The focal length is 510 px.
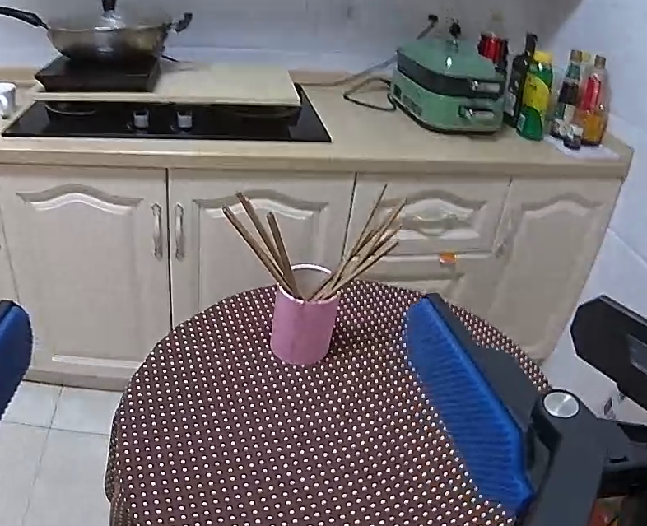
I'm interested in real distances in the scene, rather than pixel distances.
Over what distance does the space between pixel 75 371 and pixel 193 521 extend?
101.1 centimetres

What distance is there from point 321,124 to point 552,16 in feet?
3.165

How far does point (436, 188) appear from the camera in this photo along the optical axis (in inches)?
44.62

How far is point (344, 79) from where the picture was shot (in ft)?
4.857

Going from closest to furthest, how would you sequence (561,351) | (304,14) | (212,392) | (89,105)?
(212,392), (89,105), (304,14), (561,351)

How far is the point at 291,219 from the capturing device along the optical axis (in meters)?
1.108

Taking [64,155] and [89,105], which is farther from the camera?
[89,105]

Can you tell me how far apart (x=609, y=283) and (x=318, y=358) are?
3.508ft

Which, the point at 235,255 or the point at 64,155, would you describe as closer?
the point at 64,155

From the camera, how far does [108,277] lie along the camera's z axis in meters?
1.121

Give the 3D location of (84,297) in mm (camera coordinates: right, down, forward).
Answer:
(-575, 101, 1146)

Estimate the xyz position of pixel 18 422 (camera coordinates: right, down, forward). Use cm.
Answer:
(-81.2, 49.2, 119.3)

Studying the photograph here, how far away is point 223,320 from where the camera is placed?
0.712m

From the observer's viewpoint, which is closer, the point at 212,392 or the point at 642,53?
the point at 212,392

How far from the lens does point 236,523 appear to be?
45.8 cm

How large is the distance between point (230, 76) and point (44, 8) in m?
0.652

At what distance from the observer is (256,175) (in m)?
1.033

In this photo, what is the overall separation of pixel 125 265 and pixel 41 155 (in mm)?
324

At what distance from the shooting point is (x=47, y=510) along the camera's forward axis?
1.007 metres

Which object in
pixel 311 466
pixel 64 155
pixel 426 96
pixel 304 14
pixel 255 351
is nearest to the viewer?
pixel 311 466

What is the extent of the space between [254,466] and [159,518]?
0.118m

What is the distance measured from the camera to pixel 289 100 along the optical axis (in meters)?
1.080

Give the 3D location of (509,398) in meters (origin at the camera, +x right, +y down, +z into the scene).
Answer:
(0.034, 0.025, 0.085)
